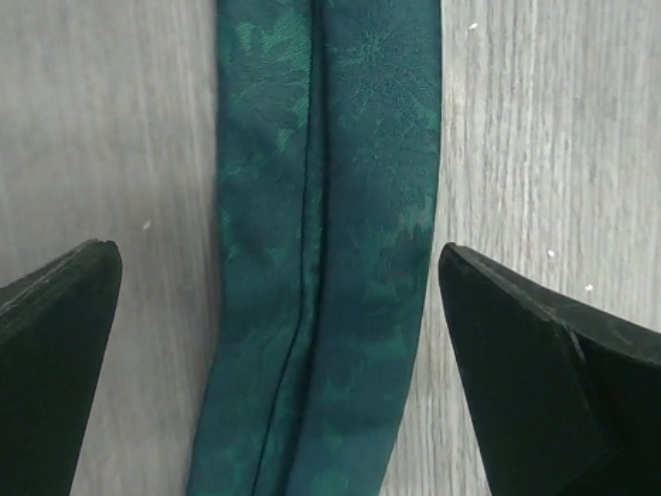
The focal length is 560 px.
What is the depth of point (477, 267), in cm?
12.4
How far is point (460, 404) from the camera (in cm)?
18.2
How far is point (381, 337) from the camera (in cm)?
16.3
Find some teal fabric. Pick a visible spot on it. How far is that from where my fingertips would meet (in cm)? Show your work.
Where the fingertips would meet: pixel (279, 257), depth ≈ 14.9 cm
Teal fabric: pixel (329, 2), depth ≈ 14.6 cm
Forward = object depth − fingertip depth = 14.6 − 14.9 = -0.3 cm
Right of the fingertips ≈ 1.3 cm
Down from the fingertips ≈ -6.7 cm
Total distance = √(forward² + right² + down²) = √((-0.3)² + 1.3² + (-6.7)²) = 6.8 cm
